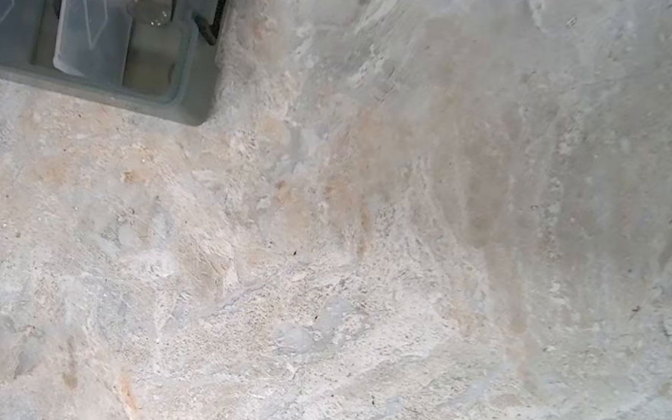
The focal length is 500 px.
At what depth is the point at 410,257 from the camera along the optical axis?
26.5 centimetres

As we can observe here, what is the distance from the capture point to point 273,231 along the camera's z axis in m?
0.277

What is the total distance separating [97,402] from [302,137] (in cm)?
19.2

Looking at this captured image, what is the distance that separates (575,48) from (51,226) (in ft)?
0.971

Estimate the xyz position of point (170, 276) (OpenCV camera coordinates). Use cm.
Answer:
(-9.8, 3.7, 28.3)

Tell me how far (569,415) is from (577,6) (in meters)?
0.175

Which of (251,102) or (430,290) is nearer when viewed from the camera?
(430,290)

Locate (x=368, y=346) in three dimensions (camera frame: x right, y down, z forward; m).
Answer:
(0.016, 0.068, 0.260)

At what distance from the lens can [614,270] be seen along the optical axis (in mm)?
251

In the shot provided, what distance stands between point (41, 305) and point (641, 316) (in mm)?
327

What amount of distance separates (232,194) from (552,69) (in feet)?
0.537

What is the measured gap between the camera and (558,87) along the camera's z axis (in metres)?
0.267

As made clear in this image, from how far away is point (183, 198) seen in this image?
0.945 feet

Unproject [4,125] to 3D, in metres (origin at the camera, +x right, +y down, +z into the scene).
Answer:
(-0.217, -0.052, 0.314)

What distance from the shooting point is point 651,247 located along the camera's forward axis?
0.250m

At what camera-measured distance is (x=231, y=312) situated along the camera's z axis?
10.79 inches

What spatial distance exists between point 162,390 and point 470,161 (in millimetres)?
203

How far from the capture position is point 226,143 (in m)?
0.289

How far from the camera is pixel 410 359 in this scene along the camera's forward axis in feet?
0.842

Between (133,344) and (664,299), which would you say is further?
(133,344)

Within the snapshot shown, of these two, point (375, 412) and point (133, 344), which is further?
point (133, 344)
